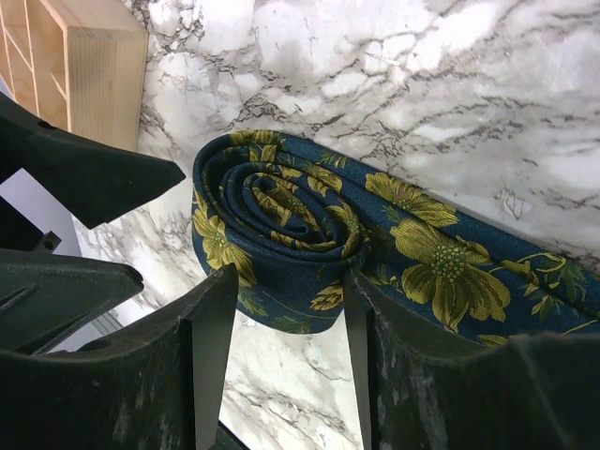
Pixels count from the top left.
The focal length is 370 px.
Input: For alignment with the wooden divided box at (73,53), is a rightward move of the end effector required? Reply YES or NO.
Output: NO
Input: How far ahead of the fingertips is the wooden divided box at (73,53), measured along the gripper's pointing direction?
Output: For the fingertips to be even with the wooden divided box at (73,53), the arm must advance 162 millimeters.
